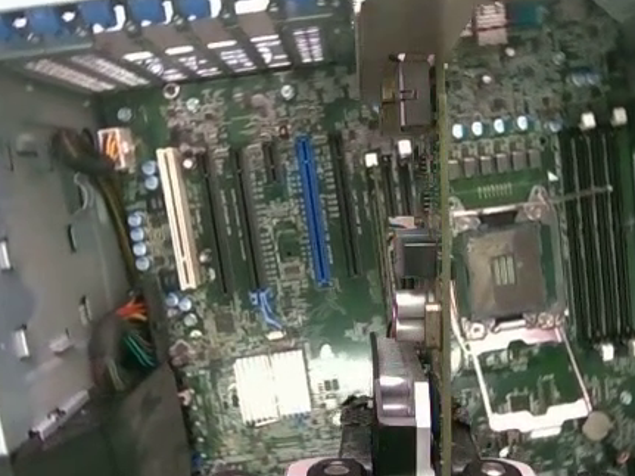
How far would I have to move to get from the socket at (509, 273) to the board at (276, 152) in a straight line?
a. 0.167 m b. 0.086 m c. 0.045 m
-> a
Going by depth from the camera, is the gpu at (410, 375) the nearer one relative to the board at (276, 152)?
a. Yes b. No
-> a
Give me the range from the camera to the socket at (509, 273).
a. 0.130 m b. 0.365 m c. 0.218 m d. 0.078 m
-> b
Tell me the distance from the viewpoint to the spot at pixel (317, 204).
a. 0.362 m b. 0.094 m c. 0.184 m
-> a
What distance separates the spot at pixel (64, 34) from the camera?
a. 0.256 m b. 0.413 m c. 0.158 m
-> a
